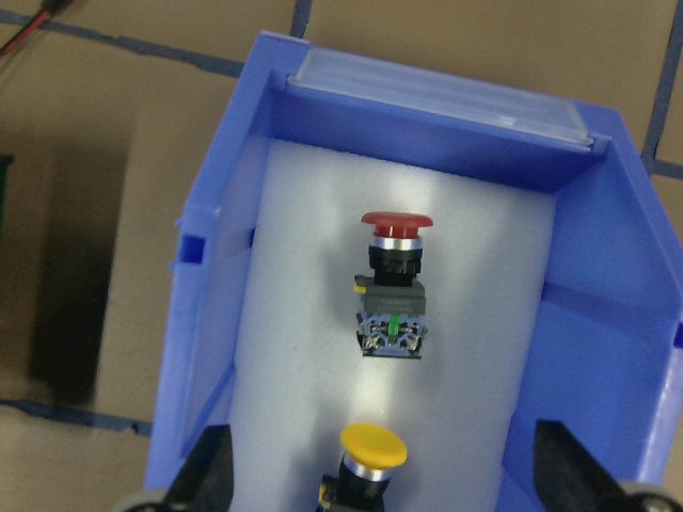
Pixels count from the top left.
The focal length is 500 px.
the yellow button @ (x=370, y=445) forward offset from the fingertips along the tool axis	11.0 centimetres.
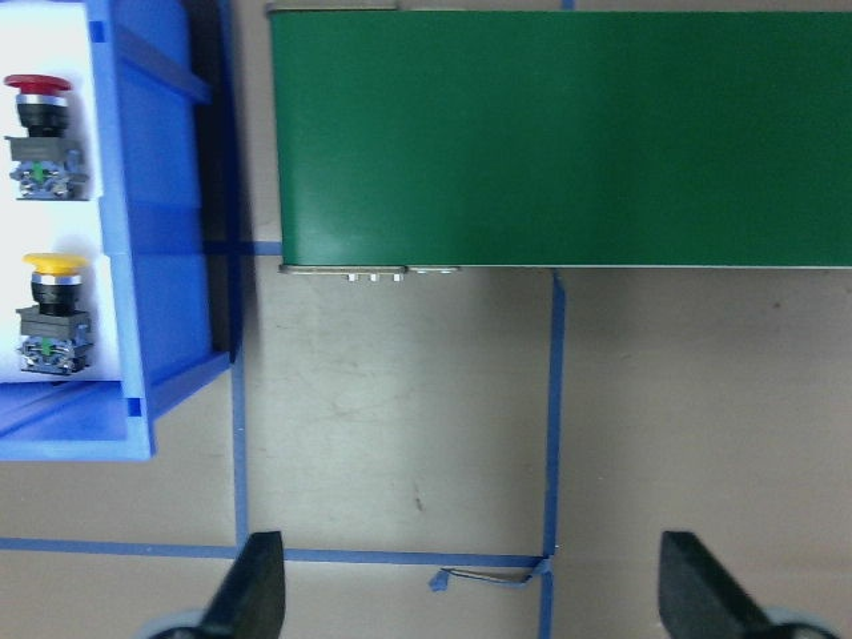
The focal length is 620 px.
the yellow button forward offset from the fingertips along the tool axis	25.2 centimetres.
